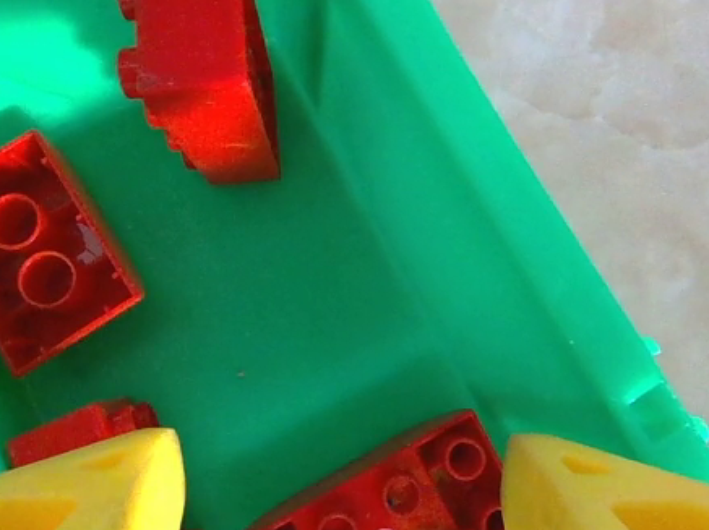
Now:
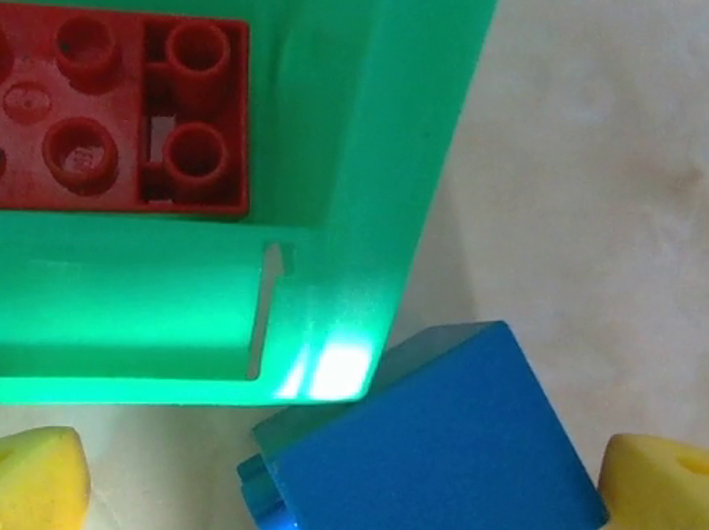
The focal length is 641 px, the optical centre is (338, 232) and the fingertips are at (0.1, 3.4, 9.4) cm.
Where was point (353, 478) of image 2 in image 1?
out of view
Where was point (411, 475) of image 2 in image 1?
out of view
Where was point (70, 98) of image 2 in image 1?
[404, 523]
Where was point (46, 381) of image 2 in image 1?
out of view
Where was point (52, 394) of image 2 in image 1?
out of view
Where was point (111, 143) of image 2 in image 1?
out of view
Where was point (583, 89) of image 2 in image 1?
[668, 265]
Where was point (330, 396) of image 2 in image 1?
out of view
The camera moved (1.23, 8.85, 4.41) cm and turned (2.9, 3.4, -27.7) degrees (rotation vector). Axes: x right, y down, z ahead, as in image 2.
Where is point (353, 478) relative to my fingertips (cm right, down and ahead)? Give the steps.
Same point in image 1: out of view, so can't triangulate
Depth ≈ 8.2 cm
Right of the camera = (x - centre x) × depth / focal length = (353 - 338) × 8.2 / 641 = 0.2 cm
Down from the camera = (y - centre y) × depth / focal length = (478 - 232) × 8.2 / 641 = 3.1 cm
Offset = (right, down, depth) - fingertips = (0.2, 3.1, 8.2) - (0.1, 3.4, 9.4) = (0.1, -0.3, -1.2) cm
Would closing now pinch that exact spot? yes
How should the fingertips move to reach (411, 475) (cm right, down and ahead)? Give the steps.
Same point in image 1: out of view, so can't triangulate
Depth ≈ 8.4 cm
Right of the camera = (x - centre x) × depth / focal length = (411 - 338) × 8.4 / 641 = 1.0 cm
Down from the camera = (y - centre y) × depth / focal length = (475 - 232) × 8.4 / 641 = 3.2 cm
Offset = (right, down, depth) - fingertips = (1.0, 3.2, 8.4) - (0.1, 3.4, 9.4) = (0.9, -0.2, -1.0) cm
Would closing now pinch that exact spot? yes
